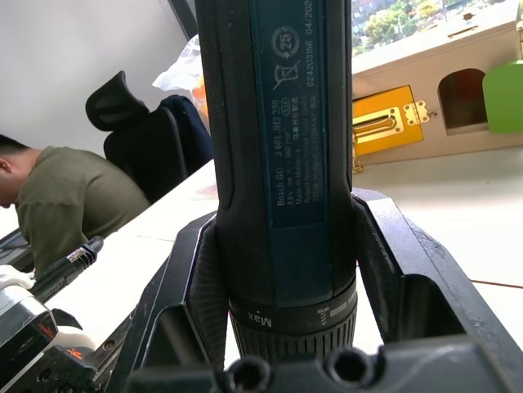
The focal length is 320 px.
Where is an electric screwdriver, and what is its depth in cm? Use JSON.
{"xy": [279, 102], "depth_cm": 6.4}
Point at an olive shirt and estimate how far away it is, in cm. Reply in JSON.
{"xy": [77, 198], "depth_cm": 82.4}
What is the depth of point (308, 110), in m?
0.07
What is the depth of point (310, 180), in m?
0.07
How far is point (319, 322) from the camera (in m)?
0.08
